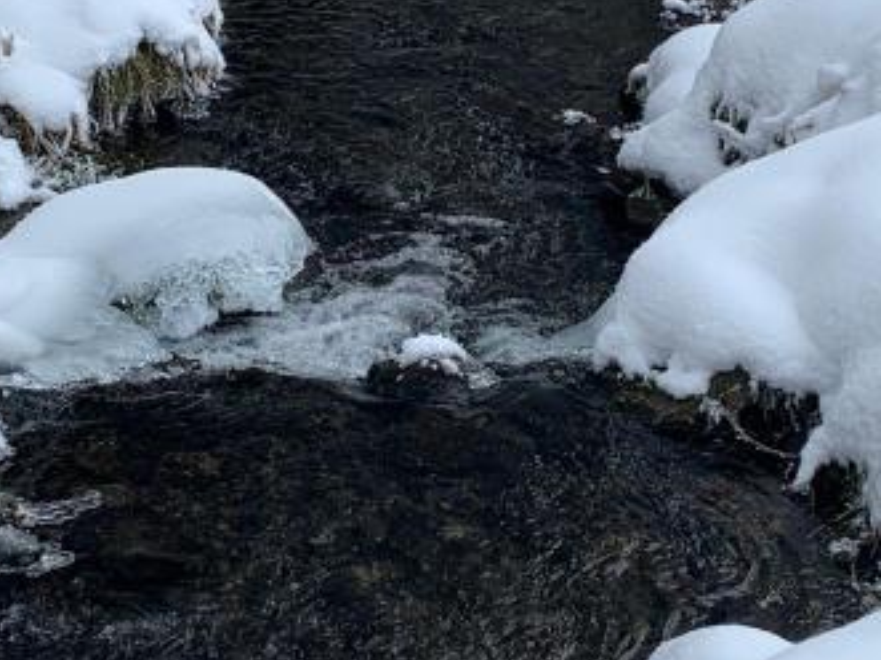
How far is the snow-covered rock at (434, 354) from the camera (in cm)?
523.0
